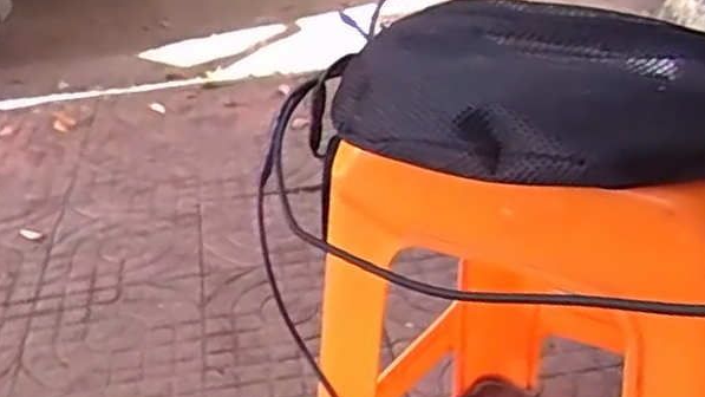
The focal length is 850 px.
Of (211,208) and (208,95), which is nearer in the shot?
(211,208)

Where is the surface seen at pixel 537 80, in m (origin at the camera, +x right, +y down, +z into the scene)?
(0.106, -0.067, 0.486)

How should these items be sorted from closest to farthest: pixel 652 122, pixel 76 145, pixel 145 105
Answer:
pixel 652 122, pixel 76 145, pixel 145 105

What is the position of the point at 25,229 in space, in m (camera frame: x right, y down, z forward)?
(-0.577, 0.055, 1.512)

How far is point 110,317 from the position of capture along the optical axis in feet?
4.105

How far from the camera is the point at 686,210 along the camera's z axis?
470 millimetres

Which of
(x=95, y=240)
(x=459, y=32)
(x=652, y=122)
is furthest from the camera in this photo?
(x=95, y=240)

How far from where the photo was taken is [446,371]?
1.077 m

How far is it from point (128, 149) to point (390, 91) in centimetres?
145.4

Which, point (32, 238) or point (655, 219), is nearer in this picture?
point (655, 219)

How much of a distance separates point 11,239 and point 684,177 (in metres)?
1.289

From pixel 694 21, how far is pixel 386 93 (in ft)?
5.504

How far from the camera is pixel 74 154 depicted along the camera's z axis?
1870mm

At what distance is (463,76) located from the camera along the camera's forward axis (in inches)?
20.50

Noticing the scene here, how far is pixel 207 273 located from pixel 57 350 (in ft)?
0.837

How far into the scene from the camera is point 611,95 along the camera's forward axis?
1.541 feet

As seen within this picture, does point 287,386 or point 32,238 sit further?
point 32,238

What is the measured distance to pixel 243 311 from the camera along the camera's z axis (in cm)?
125.7

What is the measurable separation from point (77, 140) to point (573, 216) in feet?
5.372

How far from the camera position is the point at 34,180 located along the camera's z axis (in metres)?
1.739

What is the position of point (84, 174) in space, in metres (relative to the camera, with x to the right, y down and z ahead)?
(-0.545, -0.049, 1.742)

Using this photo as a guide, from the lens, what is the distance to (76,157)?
1.842 metres

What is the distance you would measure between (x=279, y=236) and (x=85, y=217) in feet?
1.197
